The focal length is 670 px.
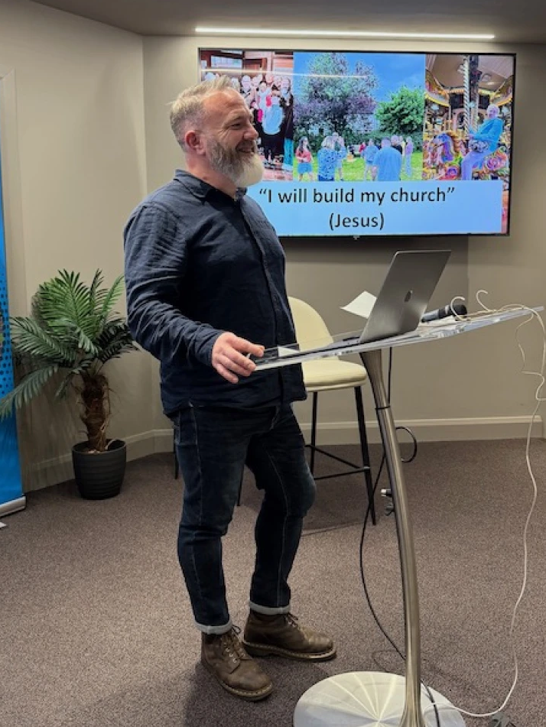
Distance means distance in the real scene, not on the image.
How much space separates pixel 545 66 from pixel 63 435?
3.77m

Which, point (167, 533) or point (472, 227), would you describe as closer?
point (167, 533)

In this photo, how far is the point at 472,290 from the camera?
14.4 ft

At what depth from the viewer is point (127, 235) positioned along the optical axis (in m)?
1.62

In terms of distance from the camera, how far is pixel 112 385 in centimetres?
396

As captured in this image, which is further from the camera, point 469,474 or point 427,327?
point 469,474

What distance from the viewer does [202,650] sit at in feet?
6.31

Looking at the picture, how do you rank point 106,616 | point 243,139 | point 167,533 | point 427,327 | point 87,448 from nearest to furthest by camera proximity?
point 427,327 < point 243,139 < point 106,616 < point 167,533 < point 87,448

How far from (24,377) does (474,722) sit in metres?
2.60

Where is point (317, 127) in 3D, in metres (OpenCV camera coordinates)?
(0.26, -1.39, 3.89)

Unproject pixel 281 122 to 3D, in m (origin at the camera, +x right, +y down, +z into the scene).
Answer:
(0.05, -1.41, 3.85)

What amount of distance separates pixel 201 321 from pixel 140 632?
44.2 inches

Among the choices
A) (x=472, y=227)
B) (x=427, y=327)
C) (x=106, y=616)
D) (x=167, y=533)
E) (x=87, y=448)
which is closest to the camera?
(x=427, y=327)

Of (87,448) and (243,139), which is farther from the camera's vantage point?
(87,448)

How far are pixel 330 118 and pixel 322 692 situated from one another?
311 centimetres

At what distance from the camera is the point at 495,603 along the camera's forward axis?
7.78 ft

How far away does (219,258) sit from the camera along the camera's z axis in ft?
5.31

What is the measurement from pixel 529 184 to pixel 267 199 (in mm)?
1768

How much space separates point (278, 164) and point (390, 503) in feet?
8.92

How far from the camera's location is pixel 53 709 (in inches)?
71.0

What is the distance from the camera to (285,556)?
76.2 inches

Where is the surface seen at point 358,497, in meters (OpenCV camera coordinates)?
(0.42, 0.66, 3.41)

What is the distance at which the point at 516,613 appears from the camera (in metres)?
2.30
